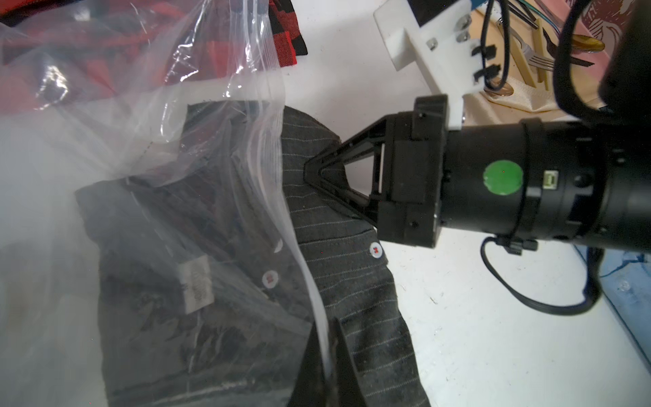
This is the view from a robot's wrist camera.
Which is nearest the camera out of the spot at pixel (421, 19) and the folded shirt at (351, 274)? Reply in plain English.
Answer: Measured from the camera, the closer of the spot at pixel (421, 19) and the folded shirt at (351, 274) is the spot at pixel (421, 19).
